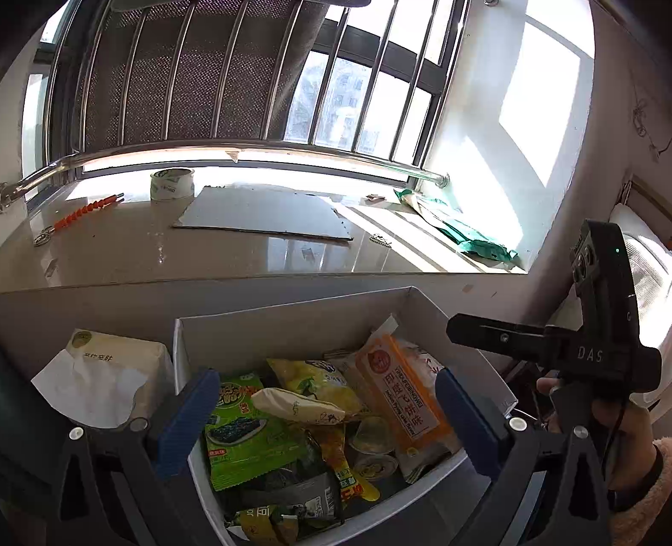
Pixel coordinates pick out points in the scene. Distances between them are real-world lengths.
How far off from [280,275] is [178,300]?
121mm

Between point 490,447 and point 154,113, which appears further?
point 154,113

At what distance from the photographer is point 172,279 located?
0.789ft

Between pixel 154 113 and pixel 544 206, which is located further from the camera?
pixel 544 206

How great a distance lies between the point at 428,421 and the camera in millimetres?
224

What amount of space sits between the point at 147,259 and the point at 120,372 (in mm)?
144

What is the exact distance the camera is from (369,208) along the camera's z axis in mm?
592

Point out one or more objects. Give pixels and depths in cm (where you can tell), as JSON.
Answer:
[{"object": "orange pack", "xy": [402, 393], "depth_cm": 25.0}, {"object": "green bag", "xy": [462, 227], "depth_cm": 56.6}, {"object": "tissue pack", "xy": [108, 373]}, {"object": "cardboard sheet", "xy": [266, 215], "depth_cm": 41.8}, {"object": "white open box", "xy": [291, 302]}, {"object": "green seaweed pack", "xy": [245, 431], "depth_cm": 17.9}]

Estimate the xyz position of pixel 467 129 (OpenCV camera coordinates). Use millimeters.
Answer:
(437, -488, 703)

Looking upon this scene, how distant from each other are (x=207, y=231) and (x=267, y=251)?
0.332ft

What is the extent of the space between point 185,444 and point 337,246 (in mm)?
340

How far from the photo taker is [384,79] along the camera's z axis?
0.587 metres

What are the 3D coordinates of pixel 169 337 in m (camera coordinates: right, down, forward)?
(-0.203, 0.075, 0.266)

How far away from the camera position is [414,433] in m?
0.227

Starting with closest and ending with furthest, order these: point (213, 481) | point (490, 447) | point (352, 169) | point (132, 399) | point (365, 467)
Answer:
1. point (490, 447)
2. point (213, 481)
3. point (132, 399)
4. point (365, 467)
5. point (352, 169)

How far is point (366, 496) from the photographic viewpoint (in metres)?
0.182

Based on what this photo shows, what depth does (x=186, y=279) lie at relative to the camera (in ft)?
0.811

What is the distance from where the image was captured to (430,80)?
26.43 inches
